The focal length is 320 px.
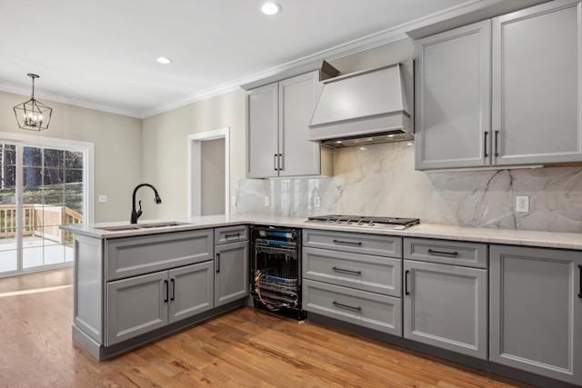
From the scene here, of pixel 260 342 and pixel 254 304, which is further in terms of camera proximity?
pixel 254 304

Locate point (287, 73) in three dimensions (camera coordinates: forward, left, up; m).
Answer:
(3.25, 0.03, 1.23)

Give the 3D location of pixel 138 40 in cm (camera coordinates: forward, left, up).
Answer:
(311, 148, 149)

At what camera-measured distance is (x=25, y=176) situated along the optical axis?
14.9 ft

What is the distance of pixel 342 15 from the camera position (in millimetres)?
2686

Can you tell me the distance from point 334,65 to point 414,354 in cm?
275

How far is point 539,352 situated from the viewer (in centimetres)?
185

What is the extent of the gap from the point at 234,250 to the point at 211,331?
28.6 inches

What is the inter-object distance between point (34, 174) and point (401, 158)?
502 centimetres

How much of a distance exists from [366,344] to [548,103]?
206 centimetres

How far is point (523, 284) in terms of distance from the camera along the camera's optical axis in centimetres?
189

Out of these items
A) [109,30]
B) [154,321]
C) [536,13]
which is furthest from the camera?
[109,30]

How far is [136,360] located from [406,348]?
6.32 feet

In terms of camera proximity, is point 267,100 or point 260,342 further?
point 267,100

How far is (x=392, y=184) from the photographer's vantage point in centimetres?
297

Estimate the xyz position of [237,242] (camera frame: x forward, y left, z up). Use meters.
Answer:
(3.08, 0.51, -0.46)

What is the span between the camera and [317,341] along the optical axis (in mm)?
2494

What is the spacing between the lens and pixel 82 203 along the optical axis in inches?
201

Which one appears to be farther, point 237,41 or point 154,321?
point 237,41

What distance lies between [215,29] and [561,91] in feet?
8.83

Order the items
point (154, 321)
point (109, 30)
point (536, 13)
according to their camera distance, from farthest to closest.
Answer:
1. point (109, 30)
2. point (154, 321)
3. point (536, 13)

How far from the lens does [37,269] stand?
15.3 ft

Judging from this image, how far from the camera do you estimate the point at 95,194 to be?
16.9ft
